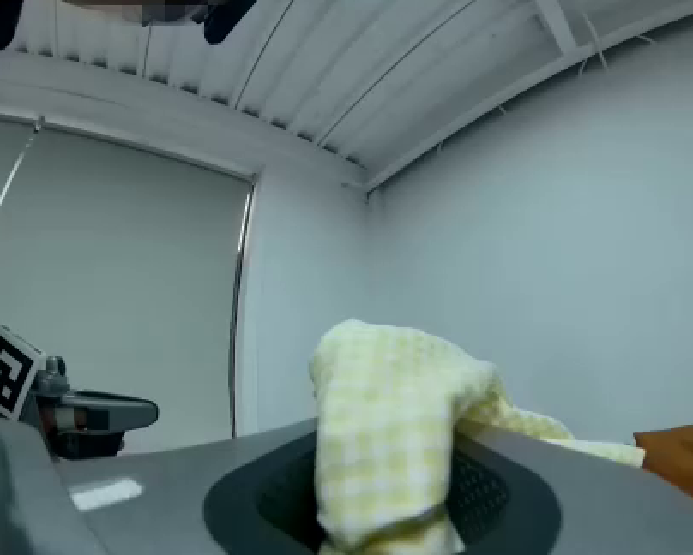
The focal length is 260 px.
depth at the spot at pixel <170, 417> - 132 cm
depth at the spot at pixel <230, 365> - 160 cm
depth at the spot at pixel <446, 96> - 152 cm
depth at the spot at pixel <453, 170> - 169 cm
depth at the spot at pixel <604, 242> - 86 cm
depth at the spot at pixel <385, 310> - 205 cm
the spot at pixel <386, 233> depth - 220 cm
